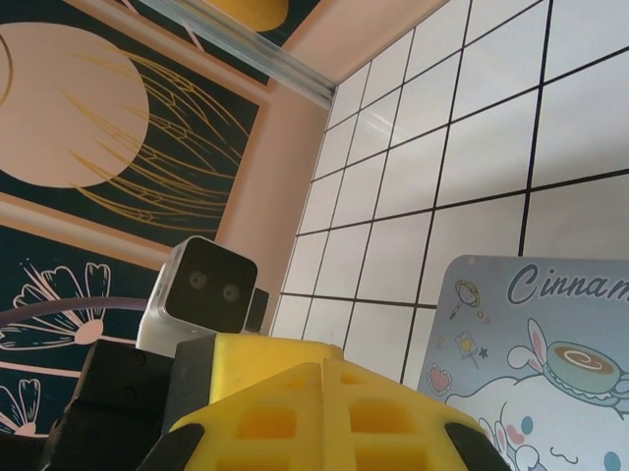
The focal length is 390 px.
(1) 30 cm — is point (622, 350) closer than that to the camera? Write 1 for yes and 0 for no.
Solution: 1
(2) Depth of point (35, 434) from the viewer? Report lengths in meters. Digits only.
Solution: 0.530
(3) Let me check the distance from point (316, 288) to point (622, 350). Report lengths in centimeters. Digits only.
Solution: 40.2
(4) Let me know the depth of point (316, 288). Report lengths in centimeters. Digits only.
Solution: 54.1
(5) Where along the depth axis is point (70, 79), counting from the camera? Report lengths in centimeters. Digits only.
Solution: 58.4
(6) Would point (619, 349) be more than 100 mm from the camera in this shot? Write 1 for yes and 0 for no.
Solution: 1
